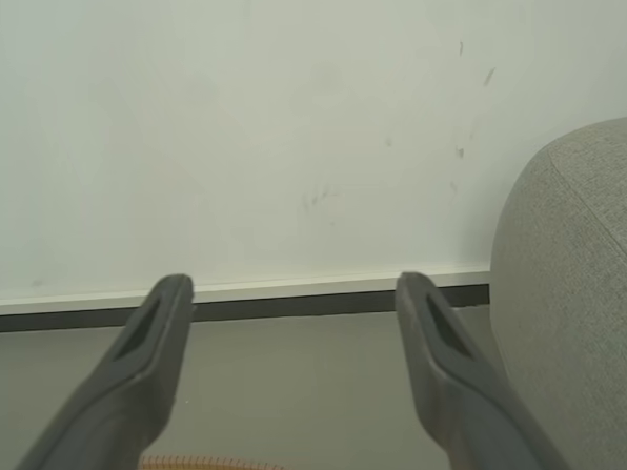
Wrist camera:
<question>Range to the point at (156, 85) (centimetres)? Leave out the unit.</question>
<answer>63.9</answer>
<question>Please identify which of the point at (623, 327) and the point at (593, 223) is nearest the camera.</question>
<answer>point at (623, 327)</answer>
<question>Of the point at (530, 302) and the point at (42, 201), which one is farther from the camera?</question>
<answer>point at (42, 201)</answer>
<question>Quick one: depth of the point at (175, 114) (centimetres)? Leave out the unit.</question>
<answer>65.6</answer>
